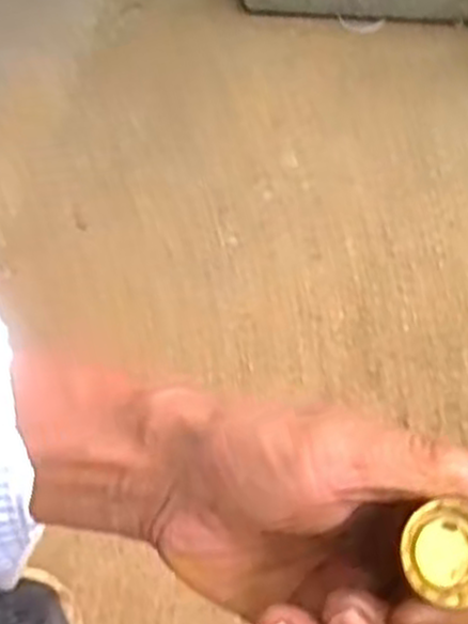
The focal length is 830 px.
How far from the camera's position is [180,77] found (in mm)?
773

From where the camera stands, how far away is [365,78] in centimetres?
74.9

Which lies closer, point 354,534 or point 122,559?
point 354,534

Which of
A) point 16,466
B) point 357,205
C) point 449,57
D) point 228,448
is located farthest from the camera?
point 449,57

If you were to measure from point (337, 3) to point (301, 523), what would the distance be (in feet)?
2.01

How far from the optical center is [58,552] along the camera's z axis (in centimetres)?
55.3

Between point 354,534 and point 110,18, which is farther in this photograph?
point 110,18

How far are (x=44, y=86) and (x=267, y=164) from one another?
24.6 centimetres

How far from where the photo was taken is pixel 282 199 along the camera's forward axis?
685mm

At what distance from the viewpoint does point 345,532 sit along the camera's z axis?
293 mm

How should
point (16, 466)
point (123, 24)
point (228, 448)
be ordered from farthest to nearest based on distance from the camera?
point (123, 24) > point (16, 466) > point (228, 448)

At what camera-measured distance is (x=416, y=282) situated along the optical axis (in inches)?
24.54

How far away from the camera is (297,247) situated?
655 millimetres

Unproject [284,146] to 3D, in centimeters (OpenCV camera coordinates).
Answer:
(4.5, -14.3, 71.4)

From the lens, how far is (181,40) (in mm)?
806

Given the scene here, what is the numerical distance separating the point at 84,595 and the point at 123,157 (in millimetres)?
364

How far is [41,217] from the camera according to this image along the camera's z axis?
0.70m

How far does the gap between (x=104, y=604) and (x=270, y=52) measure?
50.2 centimetres

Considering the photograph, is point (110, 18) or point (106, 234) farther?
point (110, 18)

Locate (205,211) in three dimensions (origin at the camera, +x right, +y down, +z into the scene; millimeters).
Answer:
(-22, -84, 691)

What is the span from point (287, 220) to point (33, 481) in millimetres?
397

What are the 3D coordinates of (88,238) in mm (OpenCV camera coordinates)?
(-117, -60, 693)
